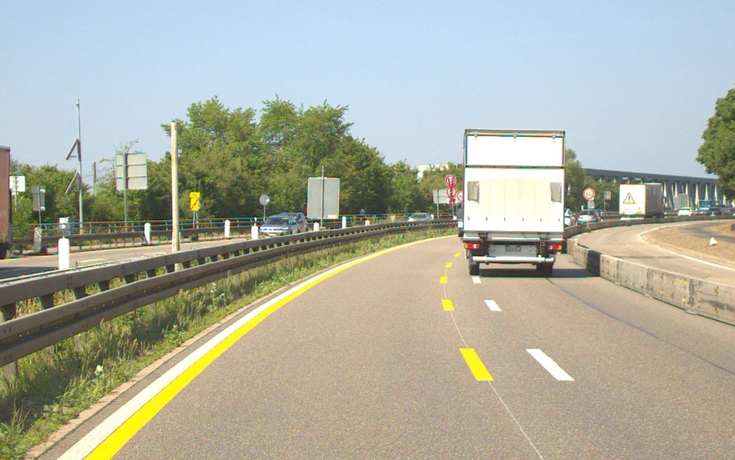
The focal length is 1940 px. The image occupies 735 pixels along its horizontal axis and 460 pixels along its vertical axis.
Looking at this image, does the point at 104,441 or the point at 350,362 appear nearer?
the point at 104,441

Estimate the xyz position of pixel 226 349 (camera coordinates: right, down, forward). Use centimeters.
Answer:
(-161, 135, 2214)

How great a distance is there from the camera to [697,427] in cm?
1416

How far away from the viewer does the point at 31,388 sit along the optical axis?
49.9 ft

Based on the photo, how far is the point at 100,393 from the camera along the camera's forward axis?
1531cm

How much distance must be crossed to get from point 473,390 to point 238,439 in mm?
4097

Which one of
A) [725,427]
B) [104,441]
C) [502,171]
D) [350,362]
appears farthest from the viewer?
[502,171]

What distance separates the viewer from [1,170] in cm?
6153

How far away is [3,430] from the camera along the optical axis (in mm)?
13156

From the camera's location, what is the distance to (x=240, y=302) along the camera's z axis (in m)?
30.3

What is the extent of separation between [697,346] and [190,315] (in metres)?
7.18

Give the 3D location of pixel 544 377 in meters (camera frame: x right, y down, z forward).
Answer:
(1.68, 1.39, 18.39)

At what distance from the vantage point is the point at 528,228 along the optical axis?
4355 cm

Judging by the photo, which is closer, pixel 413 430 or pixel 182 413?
pixel 413 430

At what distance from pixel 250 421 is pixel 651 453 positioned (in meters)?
3.44

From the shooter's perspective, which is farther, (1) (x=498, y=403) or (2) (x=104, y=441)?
(1) (x=498, y=403)

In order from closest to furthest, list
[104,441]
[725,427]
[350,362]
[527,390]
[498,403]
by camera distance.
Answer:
[104,441] → [725,427] → [498,403] → [527,390] → [350,362]

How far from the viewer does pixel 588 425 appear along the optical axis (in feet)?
47.2

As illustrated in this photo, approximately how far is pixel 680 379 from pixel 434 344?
17.4ft

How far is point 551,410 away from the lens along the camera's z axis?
15261 mm

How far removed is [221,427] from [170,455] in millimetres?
1544

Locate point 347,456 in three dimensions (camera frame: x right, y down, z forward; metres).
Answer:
(-0.12, 1.43, 12.31)

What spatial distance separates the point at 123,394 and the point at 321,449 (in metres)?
3.48
